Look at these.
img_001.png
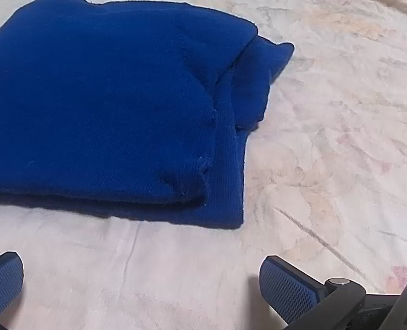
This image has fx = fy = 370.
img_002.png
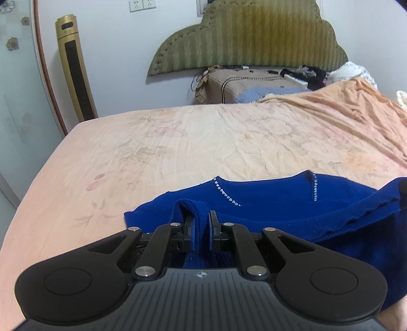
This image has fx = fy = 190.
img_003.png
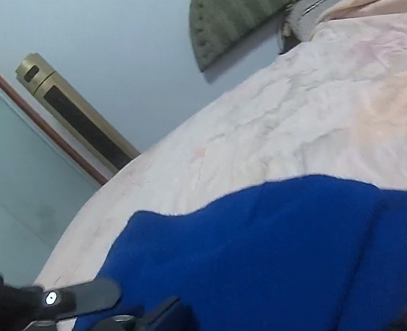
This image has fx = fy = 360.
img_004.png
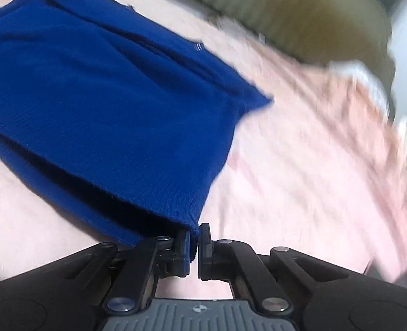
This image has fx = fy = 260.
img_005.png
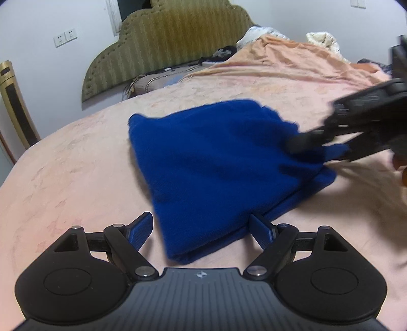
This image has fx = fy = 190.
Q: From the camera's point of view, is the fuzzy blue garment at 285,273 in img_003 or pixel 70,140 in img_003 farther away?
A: Pixel 70,140 in img_003
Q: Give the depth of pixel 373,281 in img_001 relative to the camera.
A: 0.16 metres
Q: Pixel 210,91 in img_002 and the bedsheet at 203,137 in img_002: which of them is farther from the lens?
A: Pixel 210,91 in img_002
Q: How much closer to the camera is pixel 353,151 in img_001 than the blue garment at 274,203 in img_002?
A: 0.06 metres
